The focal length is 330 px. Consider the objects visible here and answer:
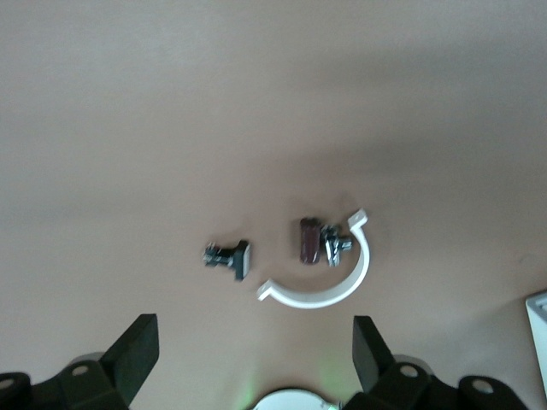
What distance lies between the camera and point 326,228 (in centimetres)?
46.1

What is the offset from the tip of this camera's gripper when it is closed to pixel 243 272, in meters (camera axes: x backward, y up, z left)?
(-0.298, -0.026, 0.036)

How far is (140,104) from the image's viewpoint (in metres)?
0.39

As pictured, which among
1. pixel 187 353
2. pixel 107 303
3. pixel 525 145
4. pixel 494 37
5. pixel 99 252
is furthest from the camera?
pixel 187 353

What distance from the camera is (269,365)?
0.59 meters

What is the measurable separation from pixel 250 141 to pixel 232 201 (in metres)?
0.09

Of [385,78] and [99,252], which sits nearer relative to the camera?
[385,78]

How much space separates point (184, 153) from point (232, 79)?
10.9 cm

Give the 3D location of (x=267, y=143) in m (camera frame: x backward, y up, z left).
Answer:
(-0.414, 0.081, 0.011)

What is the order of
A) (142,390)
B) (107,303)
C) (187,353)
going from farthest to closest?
(142,390)
(187,353)
(107,303)

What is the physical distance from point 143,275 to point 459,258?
0.48 meters

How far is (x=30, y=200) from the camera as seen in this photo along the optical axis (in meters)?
0.44

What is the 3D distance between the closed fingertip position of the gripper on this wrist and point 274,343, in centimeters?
43.3

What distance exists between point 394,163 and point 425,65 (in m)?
0.12

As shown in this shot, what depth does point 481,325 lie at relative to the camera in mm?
557

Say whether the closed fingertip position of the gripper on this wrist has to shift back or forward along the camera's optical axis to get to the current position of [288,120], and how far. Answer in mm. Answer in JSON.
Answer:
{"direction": "forward", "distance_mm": 238}

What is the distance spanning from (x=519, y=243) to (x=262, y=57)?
45.3 cm

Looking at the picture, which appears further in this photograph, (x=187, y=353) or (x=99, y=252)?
(x=187, y=353)

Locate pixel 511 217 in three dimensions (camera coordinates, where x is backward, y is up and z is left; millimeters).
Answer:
(-469, -12, -336)

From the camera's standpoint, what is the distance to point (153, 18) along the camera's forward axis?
35.2 centimetres

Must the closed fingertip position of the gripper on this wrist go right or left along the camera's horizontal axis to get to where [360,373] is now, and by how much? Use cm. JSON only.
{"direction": "right", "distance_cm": 4.5}

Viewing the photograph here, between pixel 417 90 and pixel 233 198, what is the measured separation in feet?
0.86

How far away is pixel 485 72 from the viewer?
0.38m

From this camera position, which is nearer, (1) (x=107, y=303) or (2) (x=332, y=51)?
(2) (x=332, y=51)

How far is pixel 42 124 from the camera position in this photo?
0.40 metres

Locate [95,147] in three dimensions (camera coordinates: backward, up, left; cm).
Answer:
(-41.1, 7.7, 22.6)

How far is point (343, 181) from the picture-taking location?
0.44 metres
